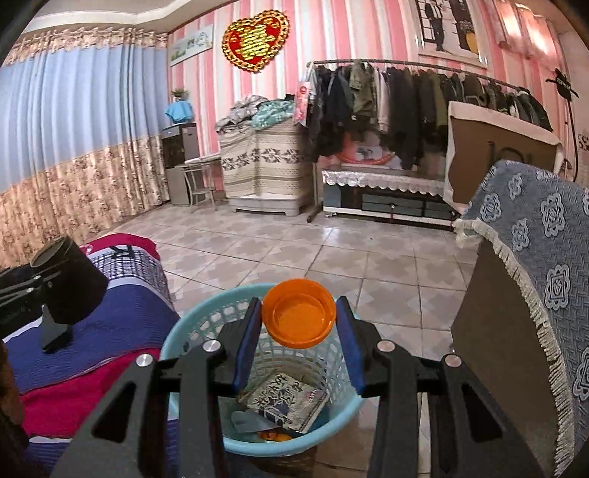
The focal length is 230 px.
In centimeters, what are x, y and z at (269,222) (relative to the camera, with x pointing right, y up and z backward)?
(-20.8, 14.0, -195.4)

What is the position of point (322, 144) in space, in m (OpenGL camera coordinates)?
(0.205, 0.704, -1.631)

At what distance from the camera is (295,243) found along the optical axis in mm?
1572

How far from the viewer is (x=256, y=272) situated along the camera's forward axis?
128.2 centimetres

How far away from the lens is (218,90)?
7.177 feet

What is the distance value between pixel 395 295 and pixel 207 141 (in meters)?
2.62

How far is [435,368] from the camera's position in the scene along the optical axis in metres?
0.06

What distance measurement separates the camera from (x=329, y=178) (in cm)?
183.6

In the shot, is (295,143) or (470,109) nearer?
(470,109)

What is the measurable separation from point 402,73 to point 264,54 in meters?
1.44

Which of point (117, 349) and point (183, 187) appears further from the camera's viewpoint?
point (183, 187)

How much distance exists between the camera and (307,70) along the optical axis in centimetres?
153.8

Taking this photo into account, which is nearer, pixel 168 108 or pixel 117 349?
pixel 117 349

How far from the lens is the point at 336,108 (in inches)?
57.54

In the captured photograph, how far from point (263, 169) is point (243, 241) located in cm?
67.2

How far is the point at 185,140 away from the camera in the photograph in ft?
7.80

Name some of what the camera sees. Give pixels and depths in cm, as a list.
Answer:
- bed (120, 319): 26.4 cm
- single blue basket (191, 330): 27.8 cm

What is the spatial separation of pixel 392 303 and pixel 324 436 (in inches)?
37.16
